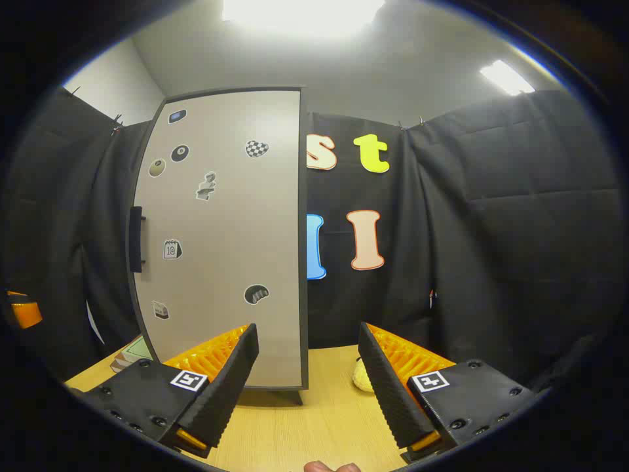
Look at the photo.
Q1. Depth to the cabinet at 223,236, please. Tell me briefly.
A1. Estimated at 354 millimetres.

Q2. Based on this photo, what's the distance between pixel 267,347 and pixel 343,290? Tell me briefly.
A2. Roughly 728 millimetres in a straight line.

Q3. is the handle at 135,239 further away than 460 millimetres from cam
Answer yes or no.
A3. no

Q4. Which lies at a shorter distance from the camera: pixel 477,219 or pixel 343,290? Tell me briefly.
A4. Pixel 477,219 is closest.

Q5. Pixel 470,344 and pixel 410,303: which one is nearer to the camera? Tell me briefly.
A5. Pixel 470,344 is in front.

